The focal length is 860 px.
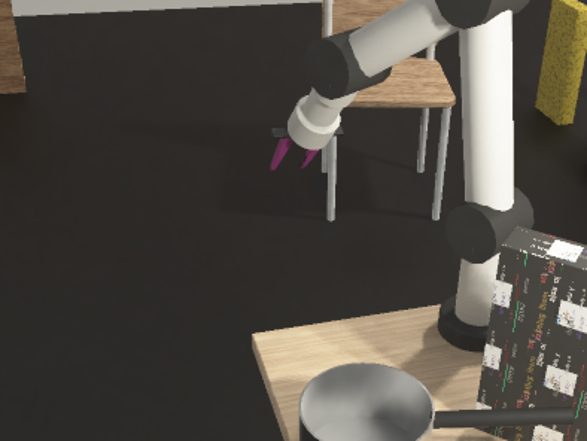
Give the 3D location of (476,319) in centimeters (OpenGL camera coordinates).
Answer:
(27.9, -15.1, -129.1)

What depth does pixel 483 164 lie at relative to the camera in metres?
1.177

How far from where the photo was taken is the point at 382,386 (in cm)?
113.7

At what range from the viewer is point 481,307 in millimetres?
1278

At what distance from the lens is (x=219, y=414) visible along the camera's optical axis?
219.8cm

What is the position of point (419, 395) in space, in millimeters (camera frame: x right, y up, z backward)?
(163, -227, -1096)

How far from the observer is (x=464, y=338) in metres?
1.285

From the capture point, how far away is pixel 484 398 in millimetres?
1118

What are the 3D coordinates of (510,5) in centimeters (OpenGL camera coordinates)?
(27.8, 27.6, -110.0)

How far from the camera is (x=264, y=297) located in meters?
2.654

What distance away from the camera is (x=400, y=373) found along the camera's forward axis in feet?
3.650

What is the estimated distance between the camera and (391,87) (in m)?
2.935

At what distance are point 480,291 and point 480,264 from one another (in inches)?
1.84
